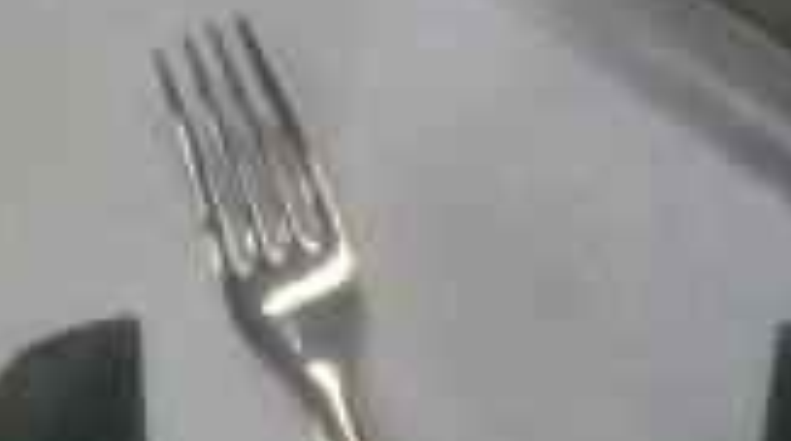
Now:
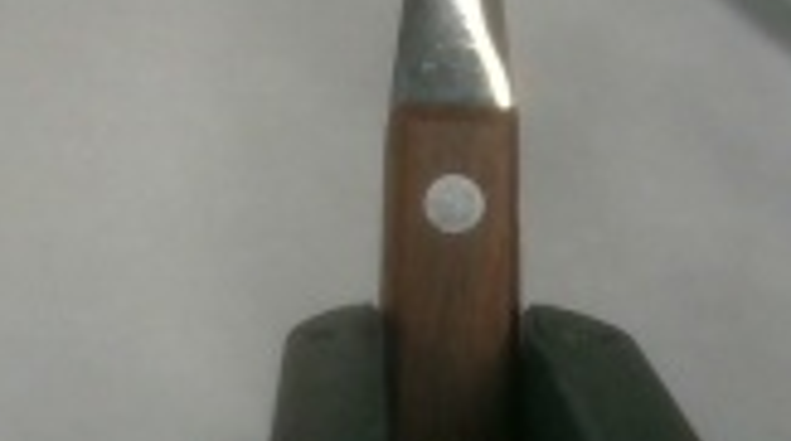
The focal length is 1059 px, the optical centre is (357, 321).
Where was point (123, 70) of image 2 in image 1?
[163, 255]
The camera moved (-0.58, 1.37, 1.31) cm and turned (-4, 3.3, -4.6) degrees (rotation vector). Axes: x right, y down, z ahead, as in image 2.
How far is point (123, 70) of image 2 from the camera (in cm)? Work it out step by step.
Same point in image 1: (163, 255)
Lens distortion: small
With the camera's turn undone = (163, 255) rotated by (4, -3.3, 4.6) degrees = (107, 161)
Disparity in y = 161 − 70 = 91 px
Pixels from centre = 161 − 321 = -160 px
Depth = (focal length × move down − pixels from centre × move ahead) / disparity = (1059 × 1.37 − (-160) × 1.31) / 91 = (1450.83 − (-209.6)) / 91 = 1660.43 / 91 = 18.2 cm
